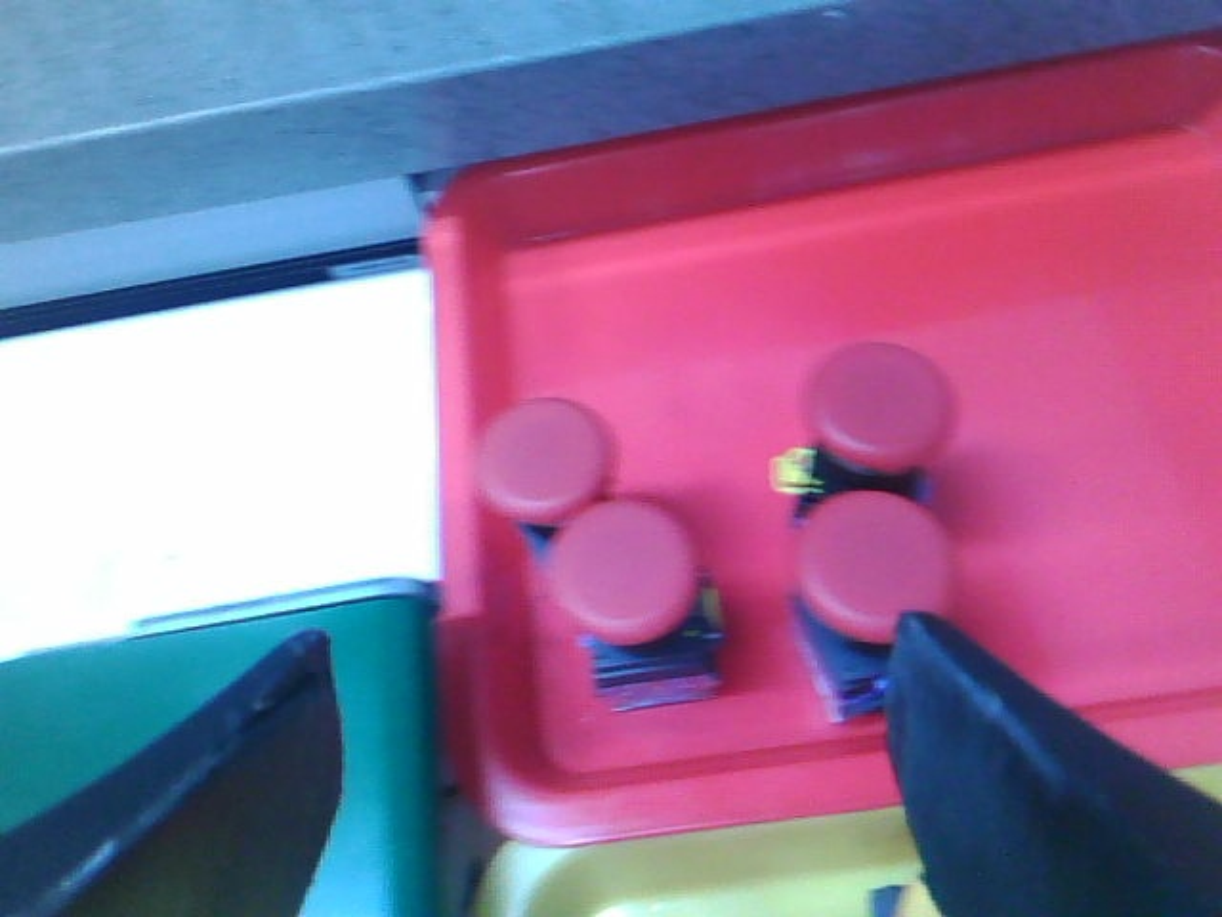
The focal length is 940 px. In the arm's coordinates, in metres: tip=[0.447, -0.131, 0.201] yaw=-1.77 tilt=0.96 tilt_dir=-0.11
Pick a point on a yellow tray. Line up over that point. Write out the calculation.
Yellow tray: pixel (804, 868)
Going straight down, the gripper lands at: (719, 906)
Offset right in the picture ≈ 0.024 m
Offset up in the picture ≈ 0.008 m
Picture right, in the arm's axes = (cos(yaw), sin(yaw)) = (cos(-1.77), sin(-1.77)) = (-0.198, -0.980)
Picture up, in the arm's axes = (-sin(yaw), cos(yaw)) = (0.980, -0.198)
Move = offset right × picture right + offset up × picture up = 0.024 × (-0.198, -0.980) + 0.008 × (0.980, -0.198) = (0.003, -0.025) m
Target = tip + move = (0.447, -0.131) + (0.003, -0.025) = (0.450, -0.156) m
Length of the move = √(0.003² + (-0.025)²) = 0.025 m
Lined up before the move (within 0.02 m)? 0.025 ≥ 0.02, so no
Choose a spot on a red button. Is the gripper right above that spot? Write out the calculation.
Red button: pixel (871, 545)
Going straight down, the gripper lands at: (719, 906)
Offset right in the picture ≈ 0.047 m
Offset up in the picture ≈ 0.066 m
Picture right, in the arm's axes = (cos(yaw), sin(yaw)) = (cos(-1.77), sin(-1.77)) = (-0.198, -0.980)
Picture up, in the arm's axes = (-sin(yaw), cos(yaw)) = (0.980, -0.198)
Move = offset right × picture right + offset up × picture up = 0.047 × (-0.198, -0.980) + 0.066 × (0.980, -0.198) = (0.055, -0.059) m
Target = tip + move = (0.447, -0.131) + (0.055, -0.059) = (0.502, -0.190) m
Length of the move = √(0.055² + (-0.059)²) = 0.081 m
Lined up (within 0.02 m)? 0.081 ≥ 0.02, so no
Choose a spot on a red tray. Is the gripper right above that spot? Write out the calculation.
Red tray: pixel (1016, 224)
Going straight down, the gripper lands at: (719, 906)
Offset right in the picture ≈ 0.134 m
Offset up in the picture ≈ 0.232 m
Picture right, in the arm's axes = (cos(yaw), sin(yaw)) = (cos(-1.77), sin(-1.77)) = (-0.198, -0.980)
Picture up, in the arm's axes = (-sin(yaw), cos(yaw)) = (0.980, -0.198)
Move = offset right × picture right + offset up × picture up = 0.134 × (-0.198, -0.980) + 0.232 × (0.980, -0.198) = (0.201, -0.177) m
Target = tip + move = (0.447, -0.131) + (0.201, -0.177) = (0.648, -0.308) m
Length of the move = √(0.201² + (-0.177)²) = 0.268 m
Lined up (within 0.02 m)? 0.268 ≥ 0.02, so no
